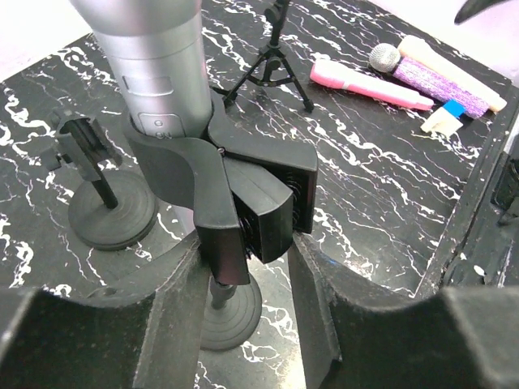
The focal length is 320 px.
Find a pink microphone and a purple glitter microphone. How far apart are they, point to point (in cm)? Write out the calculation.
Pink microphone: at (328, 73), depth: about 57.0 cm
Purple glitter microphone: at (386, 60), depth: about 60.4 cm
Gap across the image: about 12.5 cm
Depth gap = 60.4 - 57.0 = 3.4 cm
Total distance = sqrt(gap across the image^2 + depth gap^2) = sqrt(12.5^2 + 3.4^2) = 13.0 cm
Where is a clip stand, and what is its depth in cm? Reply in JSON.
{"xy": [112, 211], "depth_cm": 41.7}
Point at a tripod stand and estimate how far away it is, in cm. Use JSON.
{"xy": [271, 53], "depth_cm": 50.1}
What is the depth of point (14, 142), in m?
0.463
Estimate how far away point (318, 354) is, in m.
0.084
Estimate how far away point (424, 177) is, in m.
0.538
